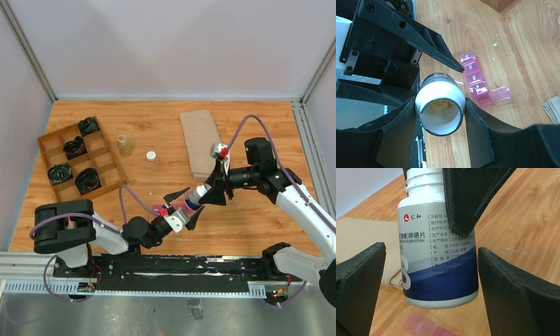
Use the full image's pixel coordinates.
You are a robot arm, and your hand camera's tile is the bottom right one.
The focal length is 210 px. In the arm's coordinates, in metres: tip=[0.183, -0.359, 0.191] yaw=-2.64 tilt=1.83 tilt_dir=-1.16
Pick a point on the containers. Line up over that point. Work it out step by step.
Containers: pixel (434, 335)
Spot straight below the gripper: (431, 248)
Gap right in the image ≈ -0.046 m
Gap up in the image ≈ 0.023 m (measured parallel to the ground, though from here the point appears below the landing spot)
Image right, in the arm's axes = (cos(yaw), sin(yaw)) = (cos(-2.64), sin(-2.64)) = (-0.877, -0.481)
Image up, in the arm's axes = (-sin(yaw), cos(yaw)) = (0.481, -0.877)
Move = gap right × image right + gap up × image up = -0.046 × (-0.877, -0.481) + 0.023 × (0.481, -0.877) = (0.051, 0.002) m
Target = tip + move = (0.183, -0.359) + (0.051, 0.002) = (0.234, -0.357) m
Length of the move = √(0.051² + 0.002²) = 0.051 m
Lined up to begin with (within 0.02 m)? 0.051 ≥ 0.02, so no
